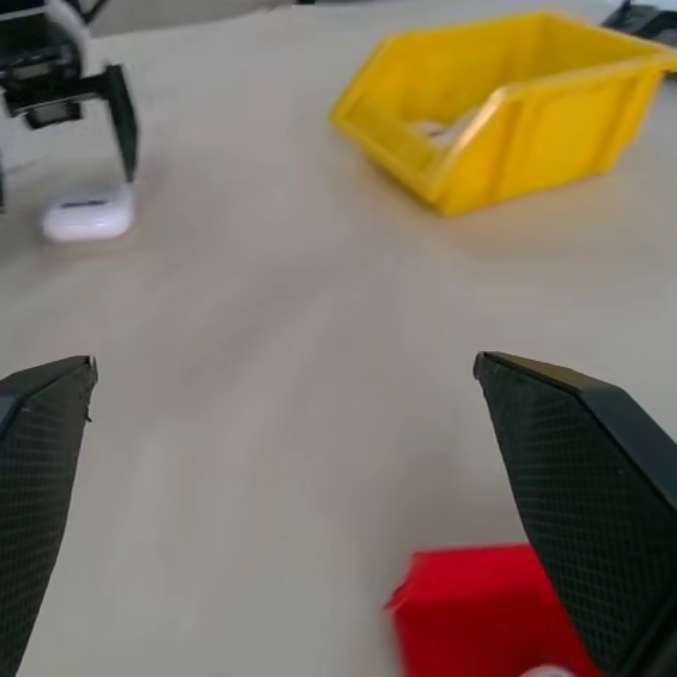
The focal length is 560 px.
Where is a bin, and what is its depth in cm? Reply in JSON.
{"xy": [484, 113], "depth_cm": 30.6}
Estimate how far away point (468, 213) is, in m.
0.368
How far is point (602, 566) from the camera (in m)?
0.067
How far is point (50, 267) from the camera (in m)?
0.337
